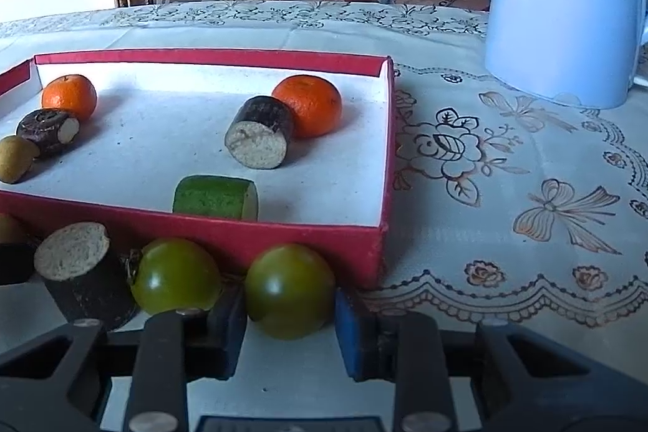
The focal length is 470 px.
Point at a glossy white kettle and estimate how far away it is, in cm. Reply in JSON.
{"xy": [569, 23], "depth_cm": 31.2}
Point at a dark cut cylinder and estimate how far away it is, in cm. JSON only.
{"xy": [83, 273], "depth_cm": 15.2}
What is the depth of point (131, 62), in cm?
35.7
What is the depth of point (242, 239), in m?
0.174
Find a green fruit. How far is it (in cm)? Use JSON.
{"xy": [288, 285], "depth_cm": 13.4}
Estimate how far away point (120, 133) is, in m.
0.305
